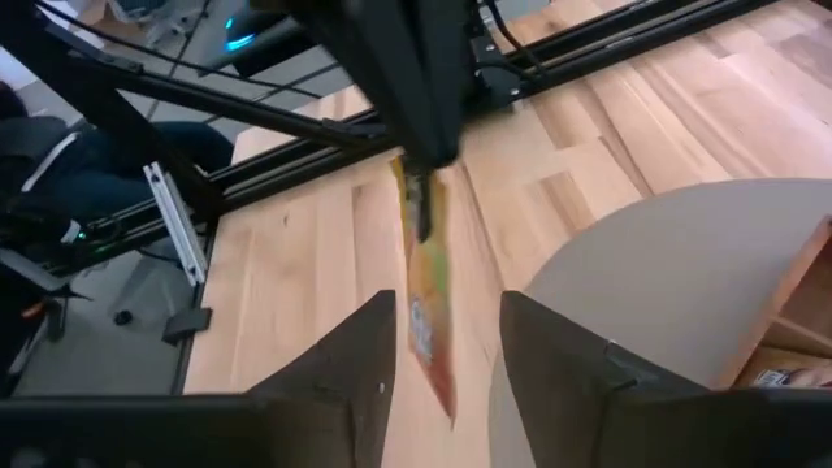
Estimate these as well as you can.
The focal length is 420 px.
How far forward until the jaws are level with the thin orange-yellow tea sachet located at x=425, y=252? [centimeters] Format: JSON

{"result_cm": 1.2}

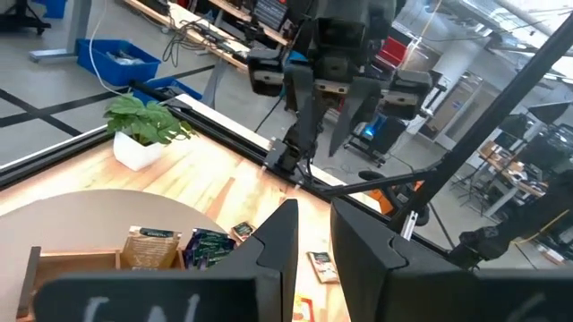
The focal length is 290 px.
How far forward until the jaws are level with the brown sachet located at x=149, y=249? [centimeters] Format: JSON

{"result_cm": 21.7}

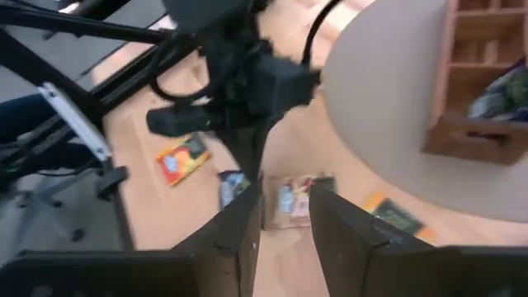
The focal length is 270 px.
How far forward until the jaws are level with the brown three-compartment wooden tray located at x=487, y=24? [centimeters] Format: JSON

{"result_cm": 23.6}

